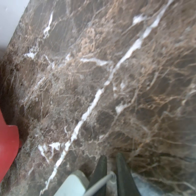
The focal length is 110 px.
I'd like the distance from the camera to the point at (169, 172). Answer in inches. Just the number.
3

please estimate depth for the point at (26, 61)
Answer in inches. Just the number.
7

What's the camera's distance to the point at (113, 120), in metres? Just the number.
0.10

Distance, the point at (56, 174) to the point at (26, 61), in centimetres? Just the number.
15

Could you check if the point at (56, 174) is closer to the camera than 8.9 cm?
No

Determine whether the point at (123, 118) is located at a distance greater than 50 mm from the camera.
Yes

